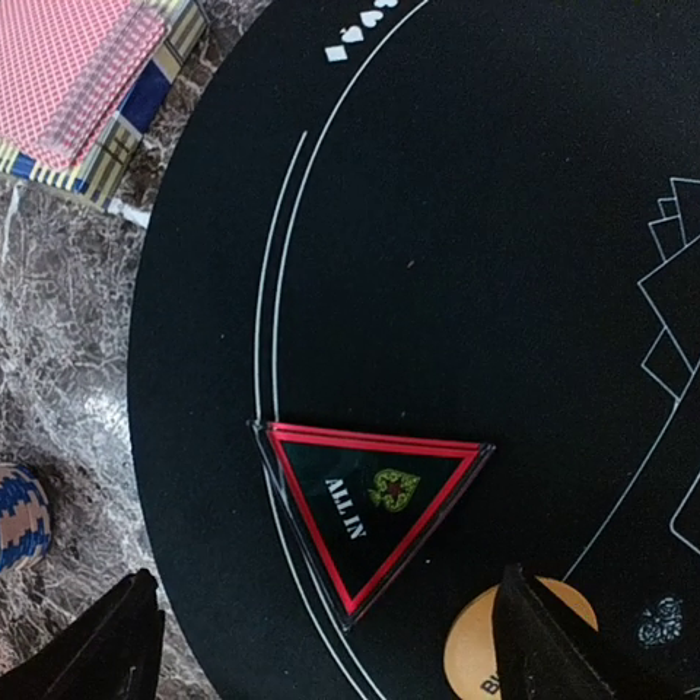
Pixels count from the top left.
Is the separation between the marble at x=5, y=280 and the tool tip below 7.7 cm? no
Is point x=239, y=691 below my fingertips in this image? yes
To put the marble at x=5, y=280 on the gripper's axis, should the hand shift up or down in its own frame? up
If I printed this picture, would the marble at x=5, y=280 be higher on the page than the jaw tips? yes
